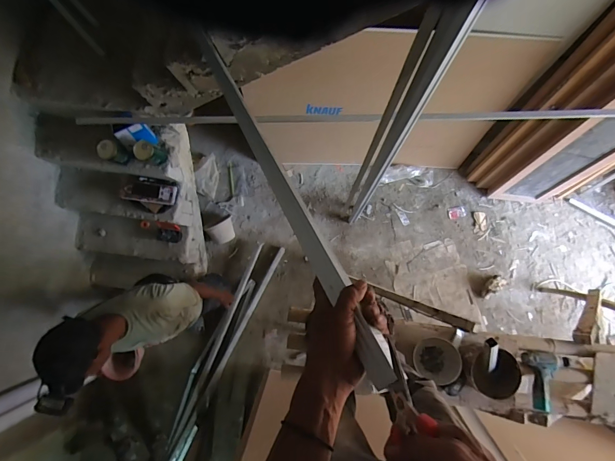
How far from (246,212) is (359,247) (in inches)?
38.02

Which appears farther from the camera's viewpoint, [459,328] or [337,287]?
[459,328]

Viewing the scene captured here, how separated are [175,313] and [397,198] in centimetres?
193.3

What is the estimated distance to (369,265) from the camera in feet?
8.797

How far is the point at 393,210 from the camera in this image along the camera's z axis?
272.8 cm

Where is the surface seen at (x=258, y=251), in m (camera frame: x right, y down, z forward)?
(-0.392, 0.168, 2.702)

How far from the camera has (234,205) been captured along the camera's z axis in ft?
9.074

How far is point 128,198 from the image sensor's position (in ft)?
6.364

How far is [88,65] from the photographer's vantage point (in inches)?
67.67

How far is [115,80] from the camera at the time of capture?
1.744 m

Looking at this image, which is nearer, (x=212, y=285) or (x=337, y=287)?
(x=337, y=287)

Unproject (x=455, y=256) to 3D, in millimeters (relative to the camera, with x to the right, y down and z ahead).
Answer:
(1181, 209, 2692)

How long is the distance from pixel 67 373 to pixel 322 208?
197.1 centimetres

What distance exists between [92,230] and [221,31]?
6.029ft

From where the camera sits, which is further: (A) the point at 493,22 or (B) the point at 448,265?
(B) the point at 448,265

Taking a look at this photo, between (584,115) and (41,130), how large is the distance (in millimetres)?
2882

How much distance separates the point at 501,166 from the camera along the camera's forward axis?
7.753ft

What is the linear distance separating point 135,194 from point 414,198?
2.019 meters

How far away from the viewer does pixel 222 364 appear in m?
2.557

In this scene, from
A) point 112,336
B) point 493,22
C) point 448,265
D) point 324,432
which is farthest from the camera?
point 448,265

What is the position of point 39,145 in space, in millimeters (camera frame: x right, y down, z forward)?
(-1505, -476, 1894)

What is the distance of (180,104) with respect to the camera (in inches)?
61.01

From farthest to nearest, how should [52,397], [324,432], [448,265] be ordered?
[448,265], [52,397], [324,432]
